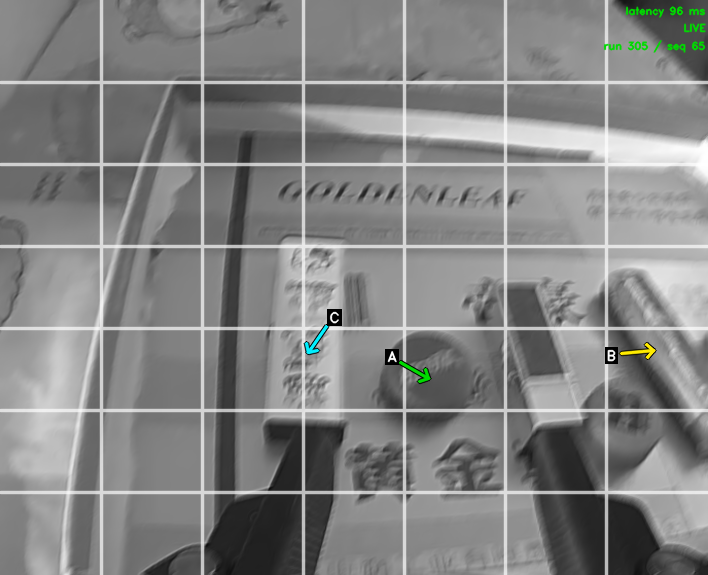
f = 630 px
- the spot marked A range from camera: 20 centimetres
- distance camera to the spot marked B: 22 centimetres
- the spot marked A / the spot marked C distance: 4 centimetres
